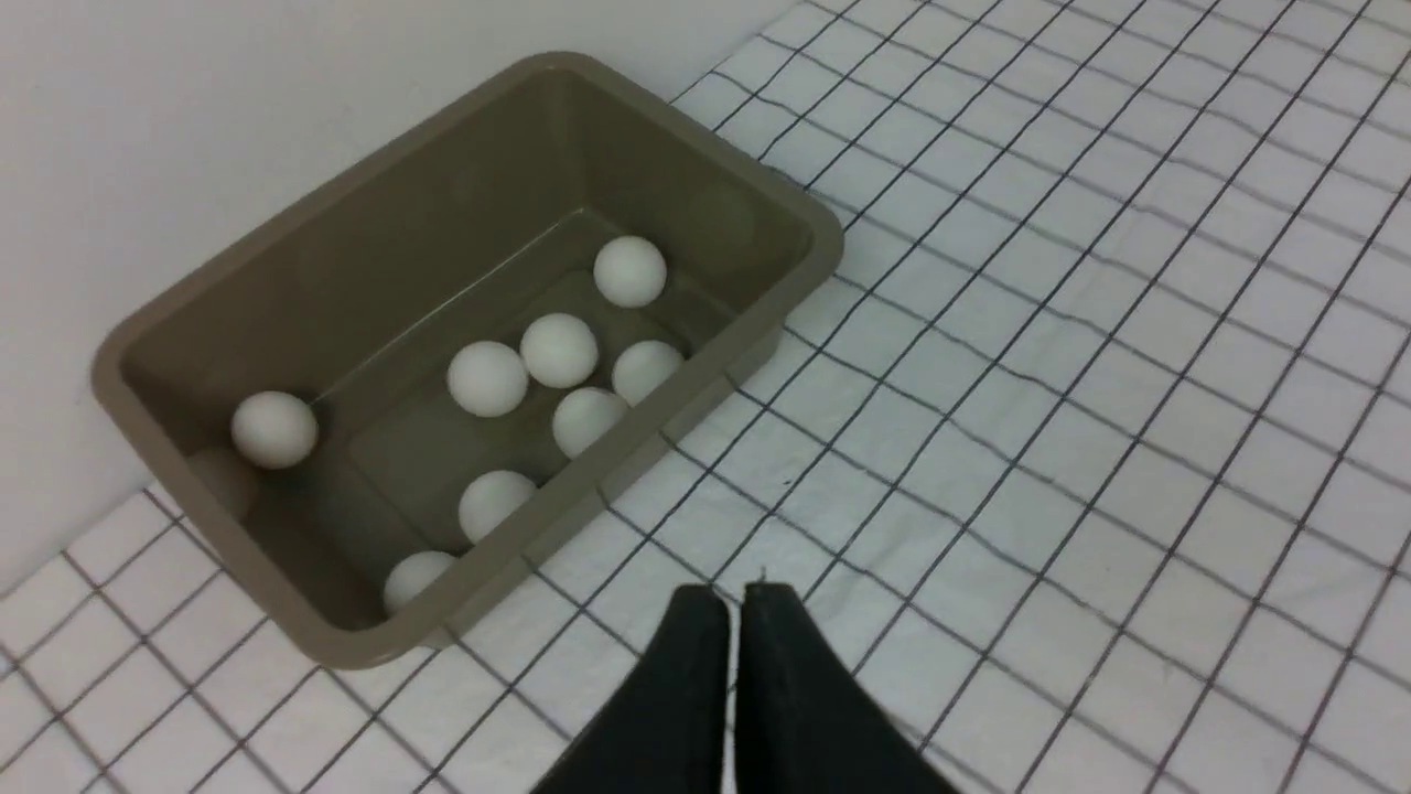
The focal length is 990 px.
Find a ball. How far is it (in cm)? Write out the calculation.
Pixel: (486, 376)
Edges: (459, 350), (516, 407)
Size in the image = sqrt((516 - 459)**2 + (407 - 350)**2) = 81 px
Physical size ~ 4.1 cm
Depth = focal length * physical size / size in the image = 990 * 4.1 / 81 = 50.1 cm
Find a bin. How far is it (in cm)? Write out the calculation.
Pixel: (364, 222)
Edges: (213, 548), (694, 122)
Size in the image = sqrt((694 - 213)**2 + (548 - 122)**2) = 643 px
Physical size ~ 30.5 cm
Depth = focal length * physical size / size in the image = 990 * 30.5 / 643 = 47.0 cm
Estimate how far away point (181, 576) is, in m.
0.507
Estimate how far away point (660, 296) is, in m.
0.562
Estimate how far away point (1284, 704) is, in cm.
40.3
